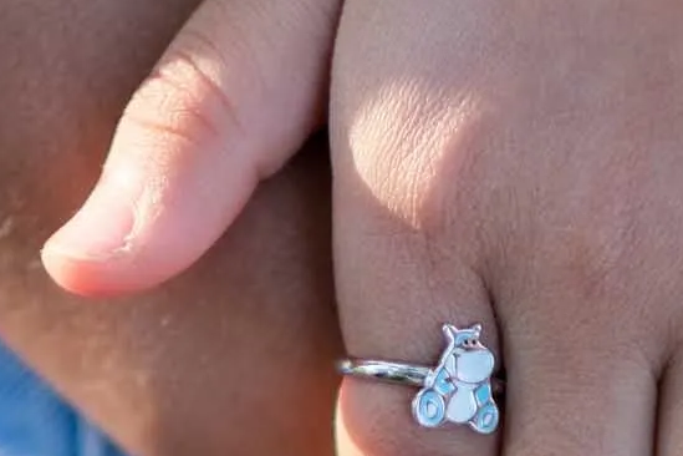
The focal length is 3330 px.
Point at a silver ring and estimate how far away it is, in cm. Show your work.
Location: (443, 383)
Endpoints: (337, 366), (500, 390)
Apparent span = √((500 − 337)² + (390 − 366)²) = 165 px
Actual span ≈ 1.7 cm
Distance from the camera = focal length × actual span ÷ apparent span = 3330 × 1.7 ÷ 165 = 34.3 cm
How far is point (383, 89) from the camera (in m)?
0.344
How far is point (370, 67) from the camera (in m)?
0.345
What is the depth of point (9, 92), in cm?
35.8
